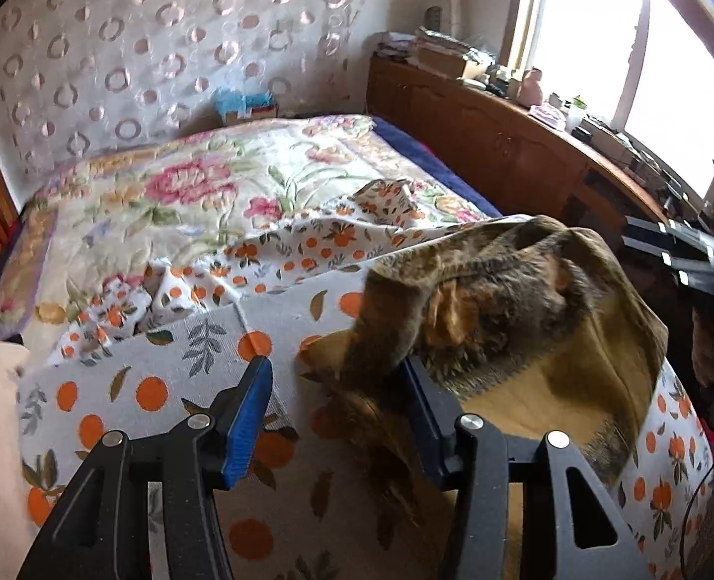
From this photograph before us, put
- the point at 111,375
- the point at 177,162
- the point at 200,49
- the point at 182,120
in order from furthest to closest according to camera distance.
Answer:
the point at 182,120 > the point at 200,49 > the point at 177,162 > the point at 111,375

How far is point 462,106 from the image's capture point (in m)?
1.27

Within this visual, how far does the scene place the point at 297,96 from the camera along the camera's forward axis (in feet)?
5.17

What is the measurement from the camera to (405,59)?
1.45 metres

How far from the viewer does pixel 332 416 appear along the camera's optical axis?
14.2 cm

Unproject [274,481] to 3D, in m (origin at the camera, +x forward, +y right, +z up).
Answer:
(0.115, -0.036, -0.086)

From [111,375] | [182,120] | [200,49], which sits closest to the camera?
[111,375]

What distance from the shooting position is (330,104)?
5.644 feet

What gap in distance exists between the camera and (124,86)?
3.187 ft

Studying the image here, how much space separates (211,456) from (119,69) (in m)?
1.82

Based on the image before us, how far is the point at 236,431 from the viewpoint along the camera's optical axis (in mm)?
74

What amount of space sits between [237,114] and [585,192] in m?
1.66

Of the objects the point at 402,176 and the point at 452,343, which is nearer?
the point at 452,343

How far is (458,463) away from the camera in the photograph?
0.07 m

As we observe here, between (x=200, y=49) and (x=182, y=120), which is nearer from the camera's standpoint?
(x=200, y=49)

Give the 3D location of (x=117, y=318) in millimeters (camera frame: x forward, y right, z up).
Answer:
(360, -359, -43)

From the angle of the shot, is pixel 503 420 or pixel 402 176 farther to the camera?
pixel 402 176

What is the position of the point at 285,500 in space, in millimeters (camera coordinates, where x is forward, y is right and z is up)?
(109, -30, -93)

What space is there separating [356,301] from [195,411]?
0.376 feet

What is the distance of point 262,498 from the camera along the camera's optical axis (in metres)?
0.11

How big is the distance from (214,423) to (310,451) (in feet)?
0.23

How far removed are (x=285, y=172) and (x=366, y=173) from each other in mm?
228

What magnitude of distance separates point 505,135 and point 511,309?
4.532 ft
